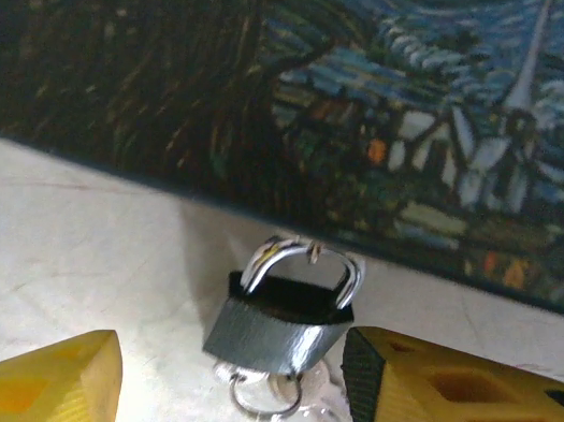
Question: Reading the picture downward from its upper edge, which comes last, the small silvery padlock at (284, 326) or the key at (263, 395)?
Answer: the key

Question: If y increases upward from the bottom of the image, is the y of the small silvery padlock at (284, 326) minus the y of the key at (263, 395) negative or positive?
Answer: positive

